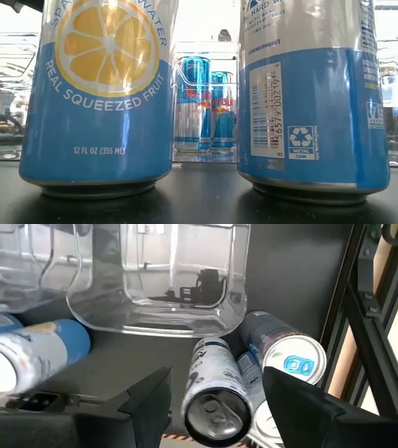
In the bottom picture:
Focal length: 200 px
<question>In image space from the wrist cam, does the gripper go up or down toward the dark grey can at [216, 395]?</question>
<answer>Down.</answer>
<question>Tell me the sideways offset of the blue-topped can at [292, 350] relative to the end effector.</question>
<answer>Roughly 2.7in right for the blue-topped can at [292, 350].</answer>
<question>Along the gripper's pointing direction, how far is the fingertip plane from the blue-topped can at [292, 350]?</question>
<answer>Approx. 2.3in.</answer>
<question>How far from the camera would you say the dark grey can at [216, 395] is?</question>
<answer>It's roughly 6.3in from the lens.</answer>
